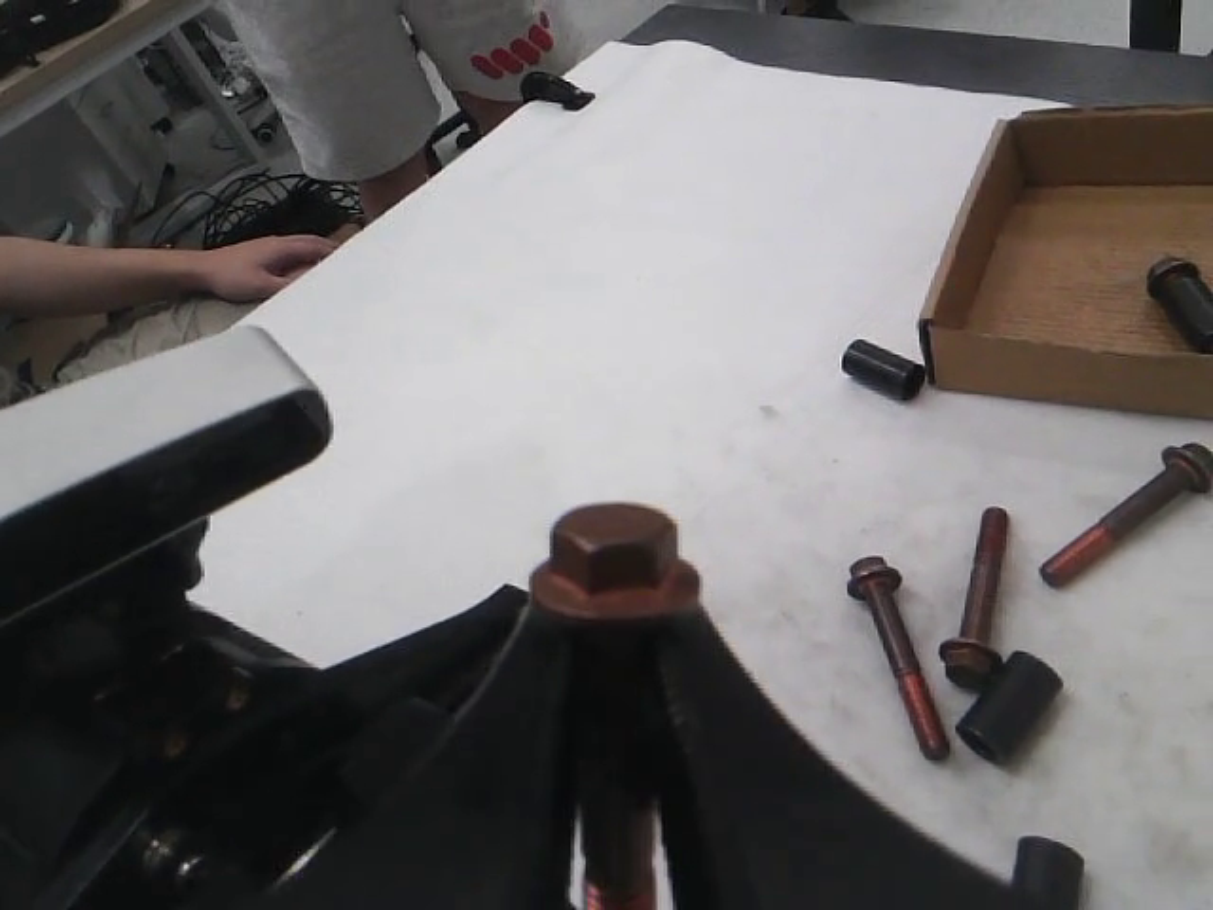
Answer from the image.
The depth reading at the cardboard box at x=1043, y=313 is 16.6 in.
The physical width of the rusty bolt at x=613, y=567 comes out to 0.7 in.
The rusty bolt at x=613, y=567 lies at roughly 4.2 in from the camera.
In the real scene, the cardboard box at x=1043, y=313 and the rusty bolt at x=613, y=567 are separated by 14.8 in, point to point.
